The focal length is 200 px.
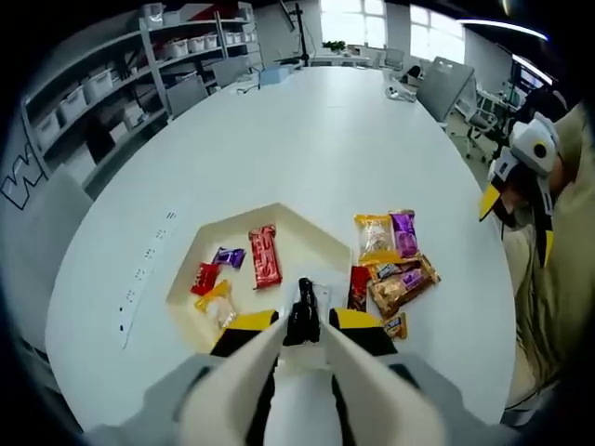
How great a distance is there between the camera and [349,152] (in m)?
0.357

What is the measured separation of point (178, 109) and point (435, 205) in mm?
2318

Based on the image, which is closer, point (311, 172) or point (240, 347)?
point (240, 347)

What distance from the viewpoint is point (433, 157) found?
0.336 metres

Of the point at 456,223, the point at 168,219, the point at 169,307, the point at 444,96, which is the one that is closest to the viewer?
the point at 169,307

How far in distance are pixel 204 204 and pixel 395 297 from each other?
1.035 feet

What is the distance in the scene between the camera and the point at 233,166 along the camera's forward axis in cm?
36.8

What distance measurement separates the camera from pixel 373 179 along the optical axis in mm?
304

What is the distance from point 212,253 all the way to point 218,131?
0.434 meters

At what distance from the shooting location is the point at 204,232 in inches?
9.24

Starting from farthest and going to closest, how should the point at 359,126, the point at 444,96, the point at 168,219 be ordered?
the point at 444,96 > the point at 359,126 > the point at 168,219

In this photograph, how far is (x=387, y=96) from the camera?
1.945 feet

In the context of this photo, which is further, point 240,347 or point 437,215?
point 437,215

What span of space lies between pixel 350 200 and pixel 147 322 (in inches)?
13.69

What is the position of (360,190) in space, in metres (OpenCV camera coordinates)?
(0.090, -0.051, 0.290)

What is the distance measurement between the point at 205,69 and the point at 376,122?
3.212 meters

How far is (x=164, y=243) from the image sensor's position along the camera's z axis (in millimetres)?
265

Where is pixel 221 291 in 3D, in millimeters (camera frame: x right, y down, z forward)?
(-88, 75, 196)

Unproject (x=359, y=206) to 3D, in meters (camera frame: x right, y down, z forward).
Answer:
(0.082, -0.024, 0.272)

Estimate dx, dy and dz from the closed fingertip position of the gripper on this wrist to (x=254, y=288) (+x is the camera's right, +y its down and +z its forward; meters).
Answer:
(-0.048, 0.019, 0.075)

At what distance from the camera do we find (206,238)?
0.778ft

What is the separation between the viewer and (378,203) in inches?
10.74

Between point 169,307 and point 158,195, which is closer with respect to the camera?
point 169,307

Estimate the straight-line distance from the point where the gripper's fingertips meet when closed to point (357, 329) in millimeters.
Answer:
54

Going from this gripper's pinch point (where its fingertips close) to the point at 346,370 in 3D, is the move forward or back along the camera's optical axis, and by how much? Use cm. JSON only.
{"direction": "back", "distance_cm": 6.4}

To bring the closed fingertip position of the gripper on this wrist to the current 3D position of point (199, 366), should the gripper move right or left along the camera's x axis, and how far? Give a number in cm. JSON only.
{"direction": "left", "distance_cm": 3.3}

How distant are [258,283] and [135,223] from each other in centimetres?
33.4
